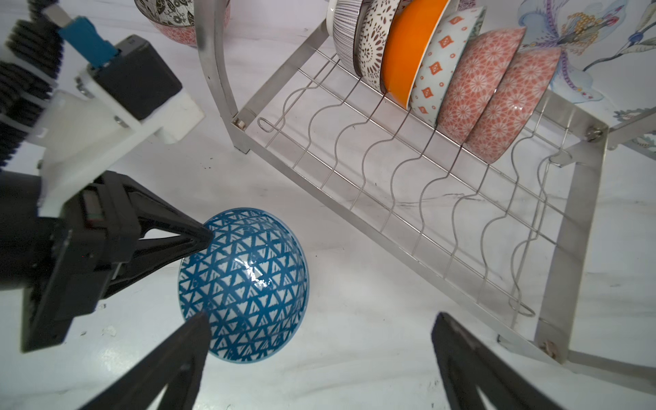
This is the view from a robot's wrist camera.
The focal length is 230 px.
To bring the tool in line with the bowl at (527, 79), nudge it right.
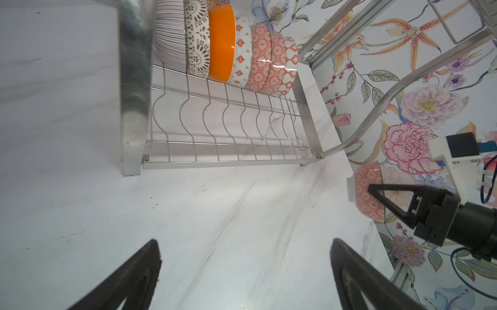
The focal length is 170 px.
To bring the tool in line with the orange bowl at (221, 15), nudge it left.
